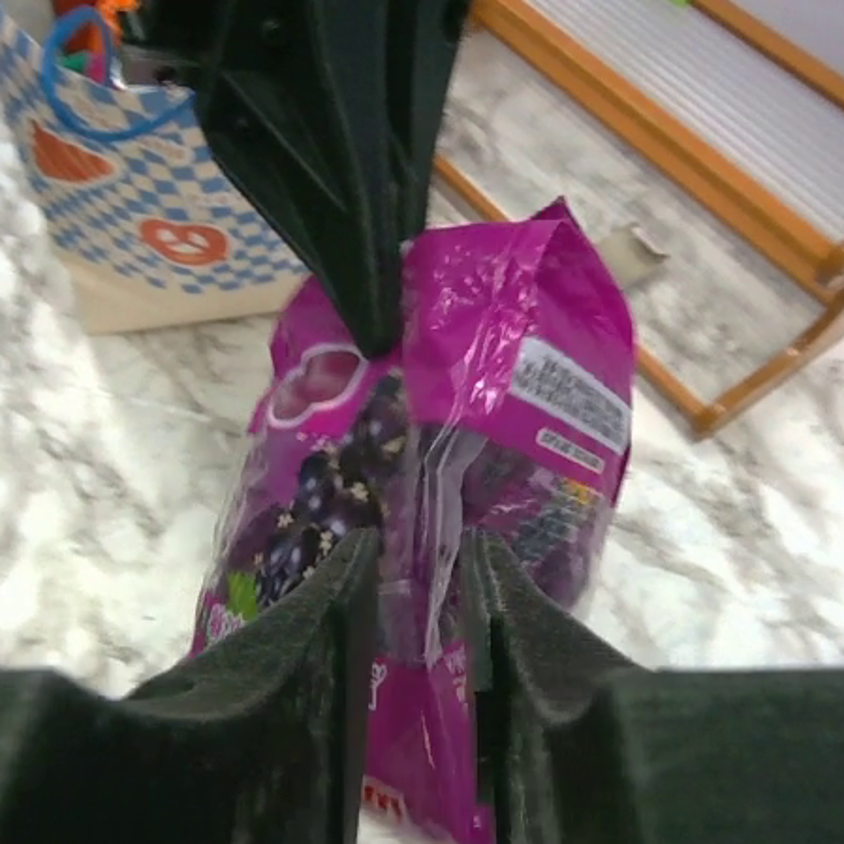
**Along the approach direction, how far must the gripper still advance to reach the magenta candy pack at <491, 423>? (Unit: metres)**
0.02 metres

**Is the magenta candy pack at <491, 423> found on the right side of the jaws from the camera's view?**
Yes

